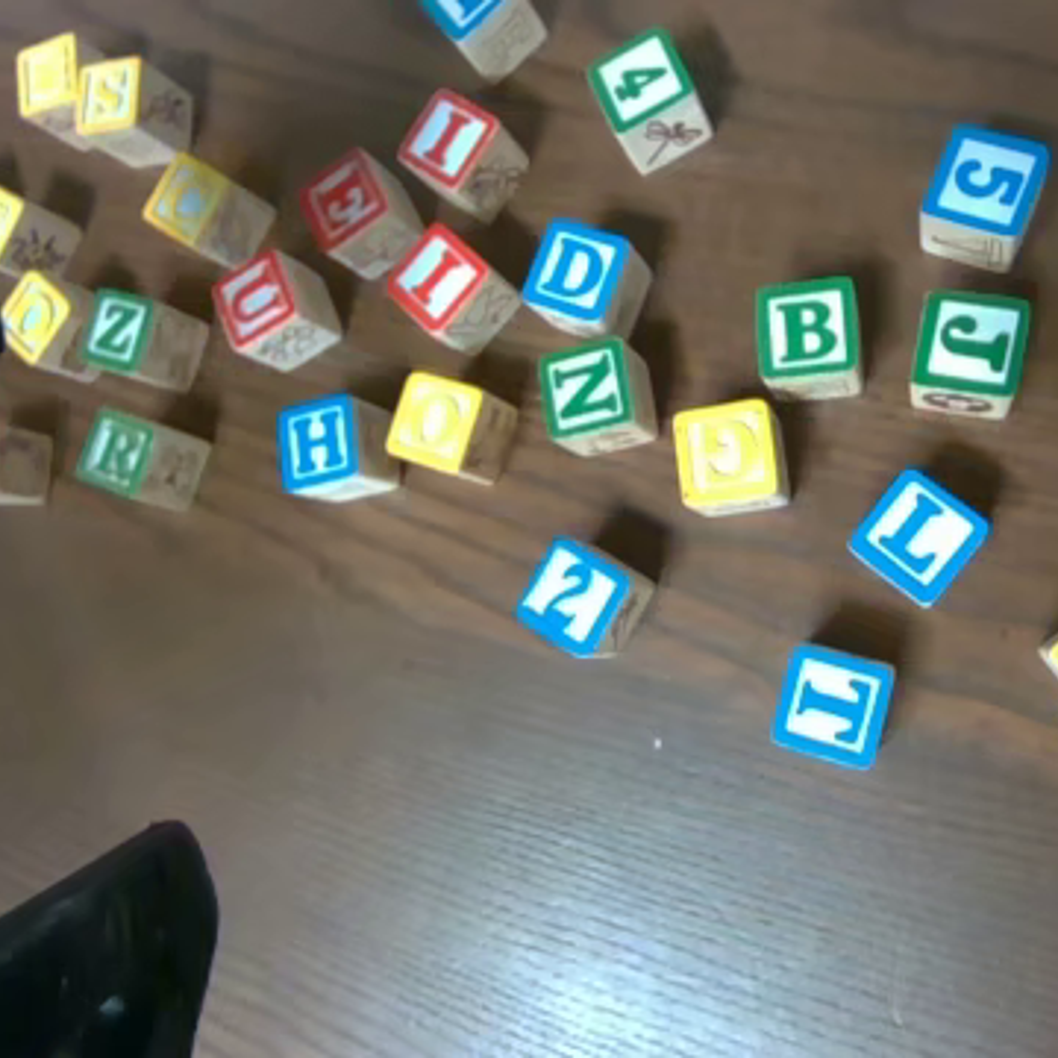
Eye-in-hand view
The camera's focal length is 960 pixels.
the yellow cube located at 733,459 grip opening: 3.2 centimetres
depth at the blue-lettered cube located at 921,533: 27.7 centimetres
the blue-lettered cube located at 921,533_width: 2.9 centimetres
